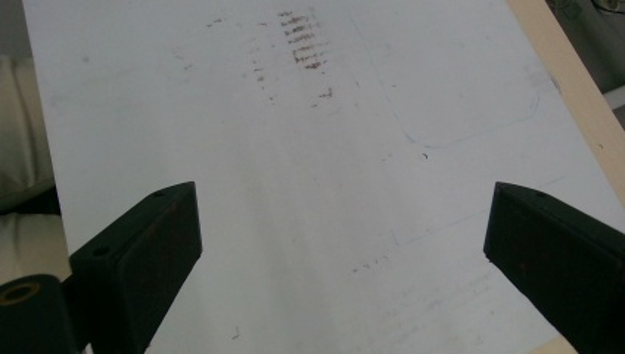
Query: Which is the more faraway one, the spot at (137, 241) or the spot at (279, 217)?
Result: the spot at (279, 217)
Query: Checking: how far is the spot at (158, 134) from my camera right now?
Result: 27.6 cm
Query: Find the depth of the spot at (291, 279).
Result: 26.1 cm
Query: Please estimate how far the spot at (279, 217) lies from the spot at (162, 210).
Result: 20.1 cm
